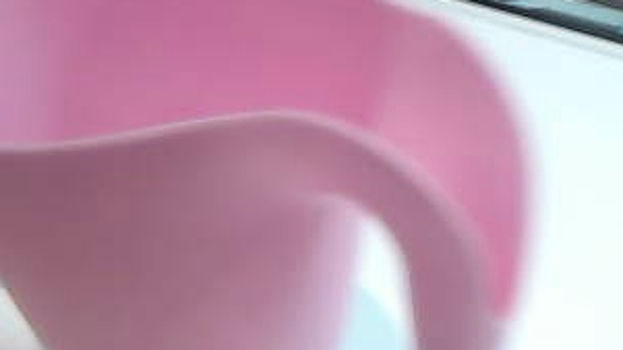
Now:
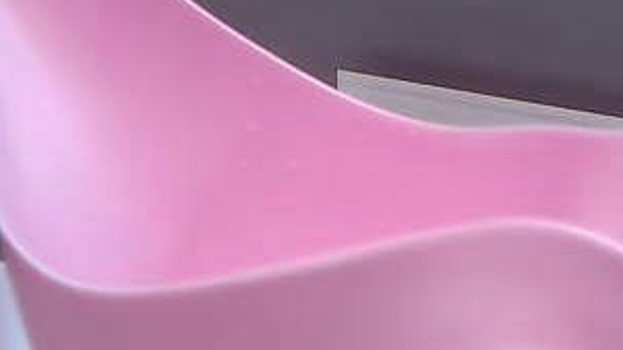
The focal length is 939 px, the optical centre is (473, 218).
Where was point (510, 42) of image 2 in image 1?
out of view
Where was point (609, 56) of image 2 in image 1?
out of view
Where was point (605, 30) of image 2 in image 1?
out of view
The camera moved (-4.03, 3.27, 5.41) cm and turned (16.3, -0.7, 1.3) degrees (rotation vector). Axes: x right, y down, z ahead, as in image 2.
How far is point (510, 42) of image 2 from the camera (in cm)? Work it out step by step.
In image 1: out of view, so can't triangulate
Depth by eye ≈ 71.6 cm
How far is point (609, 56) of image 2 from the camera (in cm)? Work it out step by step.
In image 1: out of view, so can't triangulate
Depth by eye ≈ 69.1 cm
